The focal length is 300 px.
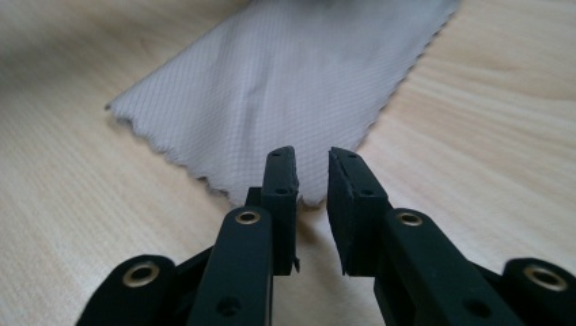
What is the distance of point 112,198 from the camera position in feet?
0.436

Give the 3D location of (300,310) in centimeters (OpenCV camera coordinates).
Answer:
(0.5, 5.4, 10.7)

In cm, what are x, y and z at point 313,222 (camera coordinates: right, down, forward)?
(1.1, 2.5, 12.6)

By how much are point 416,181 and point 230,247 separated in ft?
0.341

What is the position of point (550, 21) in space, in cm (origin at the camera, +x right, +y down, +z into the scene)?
(18.1, -9.8, 20.1)

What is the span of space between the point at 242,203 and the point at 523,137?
0.142 meters

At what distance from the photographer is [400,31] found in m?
0.198

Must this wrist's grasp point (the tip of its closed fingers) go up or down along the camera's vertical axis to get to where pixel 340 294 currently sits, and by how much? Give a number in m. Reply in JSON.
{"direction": "down", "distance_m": 0.041}

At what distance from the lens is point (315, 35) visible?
0.649 feet

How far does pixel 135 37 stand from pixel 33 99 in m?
0.074

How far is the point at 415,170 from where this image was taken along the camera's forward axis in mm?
139

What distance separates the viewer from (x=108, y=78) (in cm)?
17.9

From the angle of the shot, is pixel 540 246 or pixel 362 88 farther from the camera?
pixel 362 88

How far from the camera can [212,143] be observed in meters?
0.150

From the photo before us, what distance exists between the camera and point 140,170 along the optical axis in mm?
141

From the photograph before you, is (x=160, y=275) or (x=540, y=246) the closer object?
(x=160, y=275)

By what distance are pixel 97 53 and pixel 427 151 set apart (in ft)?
0.692

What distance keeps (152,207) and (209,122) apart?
5.3 centimetres

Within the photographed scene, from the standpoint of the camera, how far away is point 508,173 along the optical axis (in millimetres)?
136

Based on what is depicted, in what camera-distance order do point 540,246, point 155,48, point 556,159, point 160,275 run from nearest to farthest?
1. point 160,275
2. point 540,246
3. point 556,159
4. point 155,48

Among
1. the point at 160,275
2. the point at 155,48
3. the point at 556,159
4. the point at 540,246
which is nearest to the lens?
the point at 160,275

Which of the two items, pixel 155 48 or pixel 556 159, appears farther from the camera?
pixel 155 48

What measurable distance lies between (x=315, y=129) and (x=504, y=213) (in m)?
0.092

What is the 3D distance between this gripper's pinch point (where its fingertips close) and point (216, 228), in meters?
0.045

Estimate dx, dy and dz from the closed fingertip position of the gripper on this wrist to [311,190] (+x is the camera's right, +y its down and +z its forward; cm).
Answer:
(0.1, 0.3, 1.1)

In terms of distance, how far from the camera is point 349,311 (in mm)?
107

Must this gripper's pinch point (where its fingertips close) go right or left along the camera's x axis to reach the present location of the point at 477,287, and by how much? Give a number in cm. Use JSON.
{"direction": "right", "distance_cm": 2.4}
